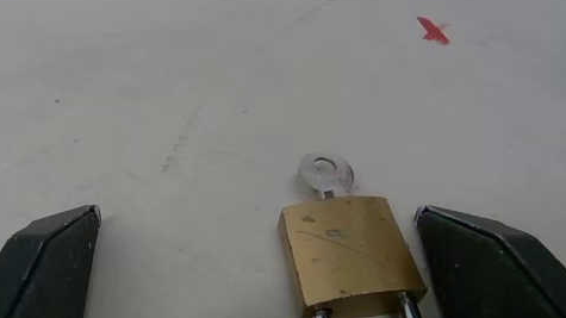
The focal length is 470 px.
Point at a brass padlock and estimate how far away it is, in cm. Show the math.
Pixel: (353, 268)
Edges: (303, 302), (410, 255)
Size in the image = √((410 - 303)² + (302 - 255)²) = 117 px
Actual size ≈ 2.2 cm
Depth = focal length × actual size / size in the image = 470 × 2.2 / 117 = 8.8 cm
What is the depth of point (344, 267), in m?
0.089
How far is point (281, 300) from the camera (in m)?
0.095
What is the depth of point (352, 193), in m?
0.109
